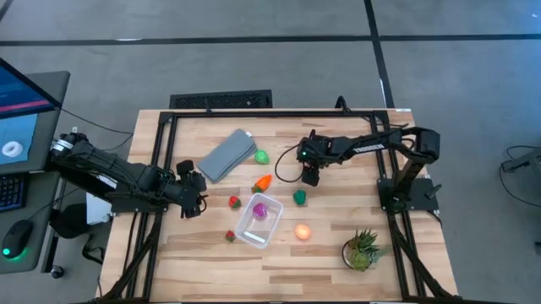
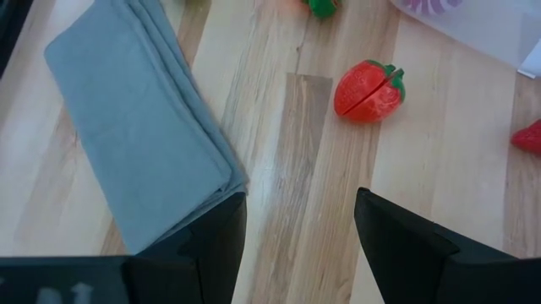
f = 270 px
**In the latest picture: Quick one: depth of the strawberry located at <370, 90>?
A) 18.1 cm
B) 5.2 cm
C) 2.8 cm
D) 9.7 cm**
A

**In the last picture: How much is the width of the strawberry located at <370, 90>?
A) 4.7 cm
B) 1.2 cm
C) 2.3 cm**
A

